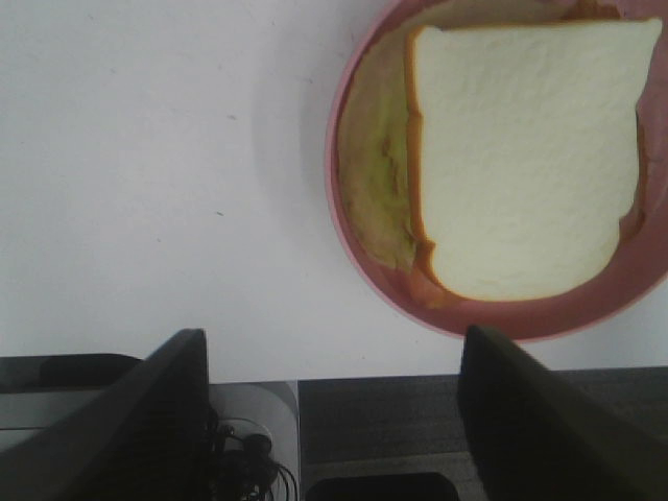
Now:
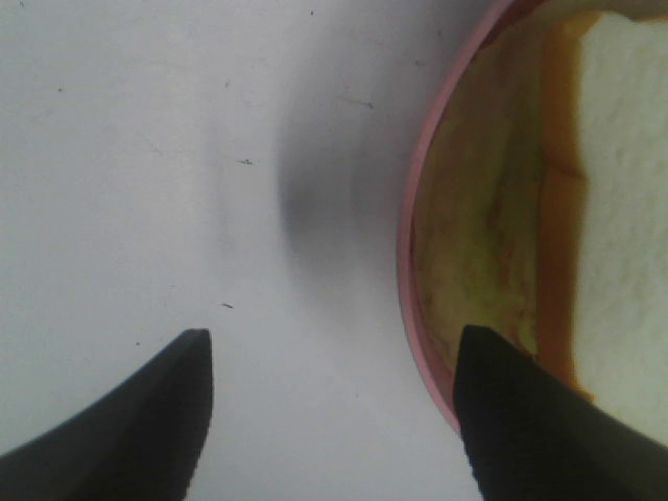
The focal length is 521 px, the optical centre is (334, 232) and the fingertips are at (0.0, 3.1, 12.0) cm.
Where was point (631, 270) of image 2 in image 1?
[451, 167]
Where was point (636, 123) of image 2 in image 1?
[447, 86]
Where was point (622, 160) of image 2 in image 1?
[441, 106]
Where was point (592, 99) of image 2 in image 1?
[422, 73]
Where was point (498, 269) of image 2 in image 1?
[391, 183]
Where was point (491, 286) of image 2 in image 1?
[387, 194]
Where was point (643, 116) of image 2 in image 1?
[450, 82]
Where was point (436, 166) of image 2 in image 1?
[350, 116]
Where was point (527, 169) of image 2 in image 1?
[401, 118]
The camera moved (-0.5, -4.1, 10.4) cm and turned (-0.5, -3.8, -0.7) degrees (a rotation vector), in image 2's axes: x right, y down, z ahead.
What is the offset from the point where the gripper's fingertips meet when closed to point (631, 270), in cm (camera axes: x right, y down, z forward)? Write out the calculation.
Same point in image 1: (451, 167)
Lens distortion: small
Corrected for the turn = (451, 167) rotated by (0.5, 3.8, 0.7) degrees = (489, 163)
Parallax in x = 489 - 631 = -142 px
Pixels from centre = 489 - 334 = 155 px
Depth = (focal length × move right - pixels from centre × move ahead) / parallax = (521 × (-0.5) - 155 × 10.4) / (-142) = (-260.5 - 1612) / (-142) = -1872.5 / (-142) = 13.2 cm
Right of the camera = (x - centre x) × depth / focal length = (631 - 334) × 13.2 / 521 = 7.5 cm
Down from the camera = (y - centre y) × depth / focal length = (270 - 232) × 13.2 / 521 = 1.0 cm
From the fingertips = (right, down, depth) - fingertips = (7.5, 1.0, 13.2) - (0.0, 3.1, 12.0) = (7.5, -2.1, 1.2) cm
Between the fingers? no
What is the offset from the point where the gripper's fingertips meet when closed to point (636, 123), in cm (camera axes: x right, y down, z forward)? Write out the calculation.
Same point in image 1: (447, 86)
Lens distortion: small
Corrected for the turn = (447, 86) rotated by (0.5, 3.8, 0.7) degrees = (486, 80)
Parallax in x = 486 - 636 = -150 px
Pixels from centre = 486 - 334 = 152 px
Depth = (focal length × move right - pixels from centre × move ahead) / parallax = (521 × (-0.5) - 152 × 10.4) / (-150) = (-260.5 - 1580.8) / (-150) = -1841.3 / (-150) = 12.3 cm
Right of the camera = (x - centre x) × depth / focal length = (636 - 334) × 12.3 / 521 = 7.1 cm
Down from the camera = (y - centre y) × depth / focal length = (123 - 232) × 12.3 / 521 = -2.6 cm
From the fingertips = (right, down, depth) - fingertips = (7.1, -2.6, 12.3) - (0.0, 3.1, 12.0) = (7.1, -5.7, 0.3) cm
Between the fingers? no
